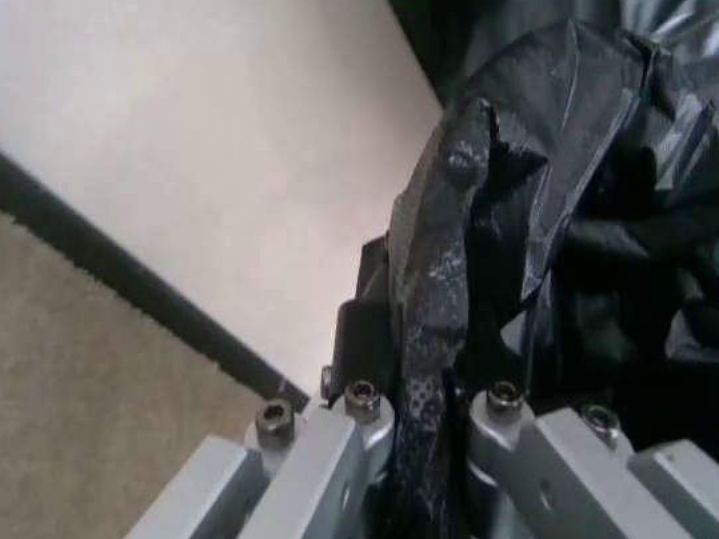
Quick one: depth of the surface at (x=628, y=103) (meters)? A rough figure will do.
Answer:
approx. 0.14 m
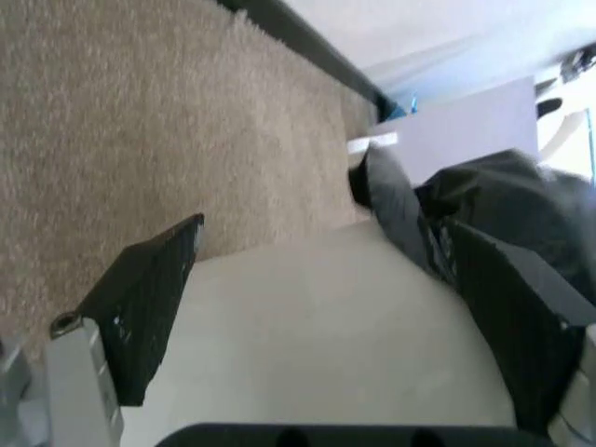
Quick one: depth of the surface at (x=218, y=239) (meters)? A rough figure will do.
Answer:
approx. 0.34 m
